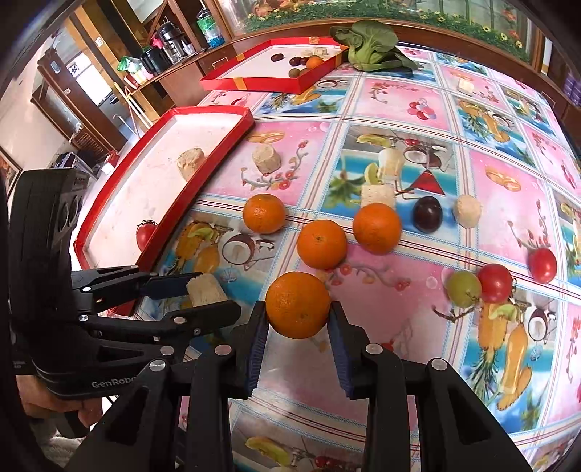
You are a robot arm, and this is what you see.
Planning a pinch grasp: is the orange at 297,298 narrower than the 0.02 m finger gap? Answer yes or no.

no

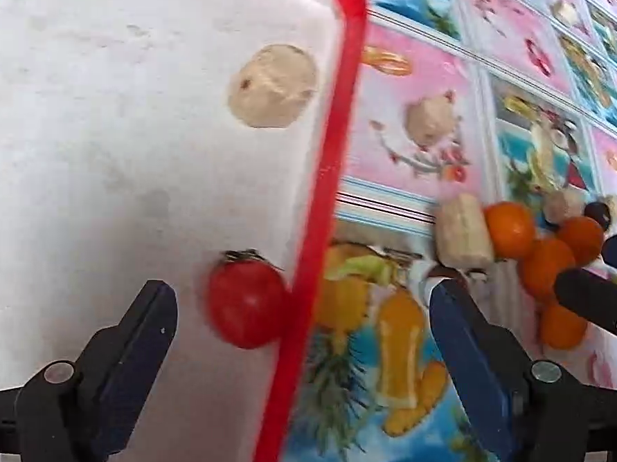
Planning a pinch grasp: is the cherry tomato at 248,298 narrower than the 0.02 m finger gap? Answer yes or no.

no

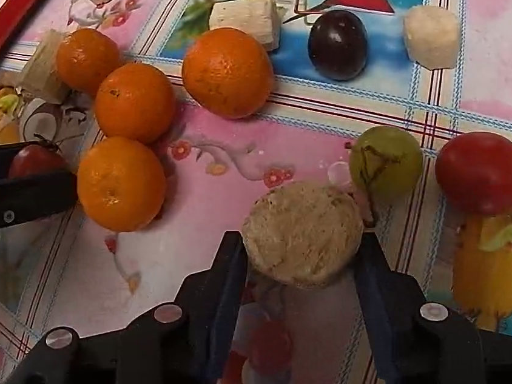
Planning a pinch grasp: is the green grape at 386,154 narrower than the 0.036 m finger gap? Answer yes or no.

yes

